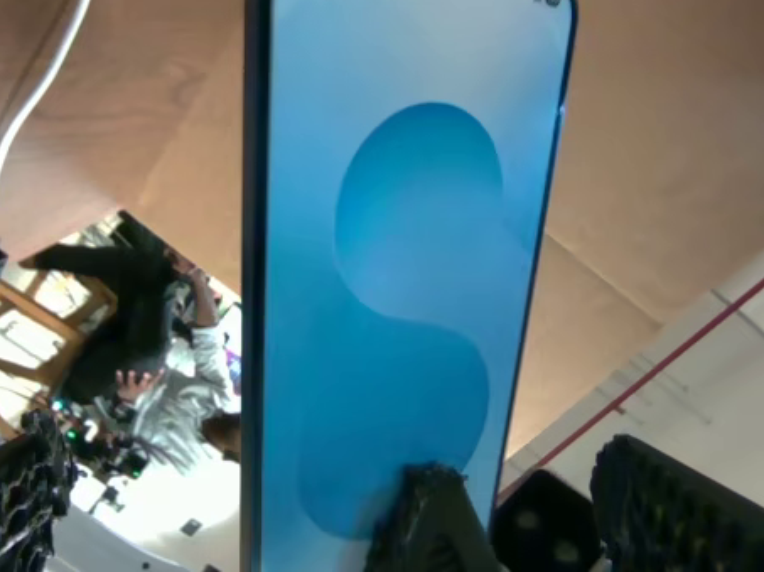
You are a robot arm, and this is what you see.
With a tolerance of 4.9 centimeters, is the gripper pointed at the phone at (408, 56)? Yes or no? No
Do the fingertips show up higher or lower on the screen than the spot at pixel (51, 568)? Higher
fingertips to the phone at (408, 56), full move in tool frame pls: Right 1.5 centimeters, up 6.3 centimeters and forward 4.0 centimeters
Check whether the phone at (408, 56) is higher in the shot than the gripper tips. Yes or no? Yes
